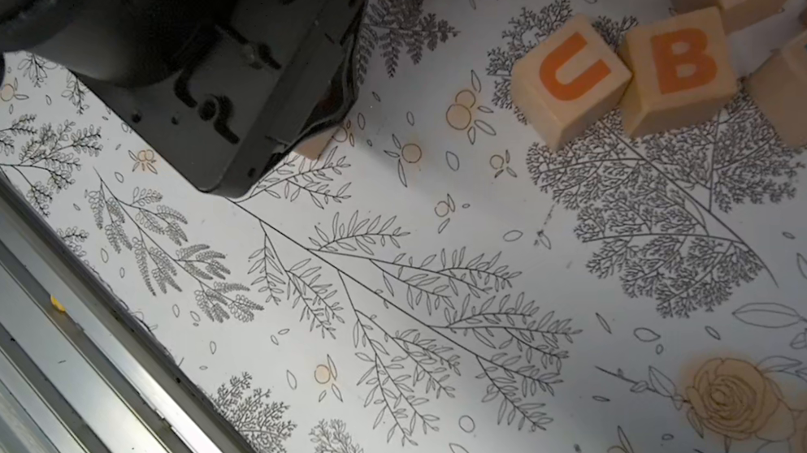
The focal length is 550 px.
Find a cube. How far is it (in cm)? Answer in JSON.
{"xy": [676, 51], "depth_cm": 18.5}
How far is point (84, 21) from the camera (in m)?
0.109
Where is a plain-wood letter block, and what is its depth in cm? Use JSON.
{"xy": [567, 78], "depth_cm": 19.3}
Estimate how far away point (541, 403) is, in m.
0.212
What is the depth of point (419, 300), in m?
0.228
